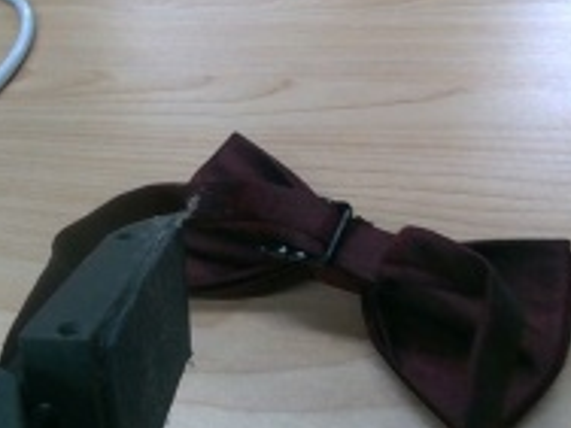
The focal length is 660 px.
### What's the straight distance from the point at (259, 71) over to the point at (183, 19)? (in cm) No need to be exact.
roughly 6 cm

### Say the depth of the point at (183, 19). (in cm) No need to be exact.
roughly 30 cm

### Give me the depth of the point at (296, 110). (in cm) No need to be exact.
roughly 24 cm

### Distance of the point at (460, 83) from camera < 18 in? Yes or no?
yes

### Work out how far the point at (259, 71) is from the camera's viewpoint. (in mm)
roughly 263 mm

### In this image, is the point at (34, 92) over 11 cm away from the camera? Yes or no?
yes

